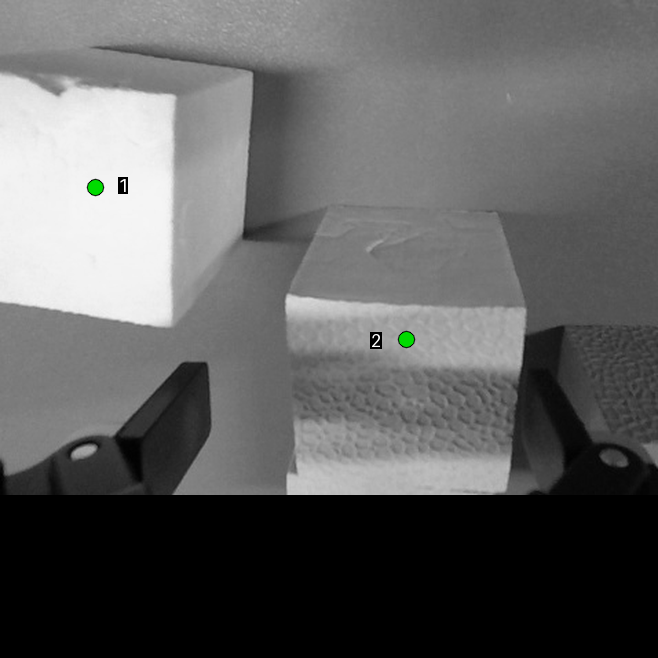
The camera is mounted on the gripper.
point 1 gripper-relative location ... left: 2.5 inches, up: 2.6 inches, back: 1.1 inches
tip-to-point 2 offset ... right: 0.5 inches, up: 1.1 inches, back: 1.1 inches
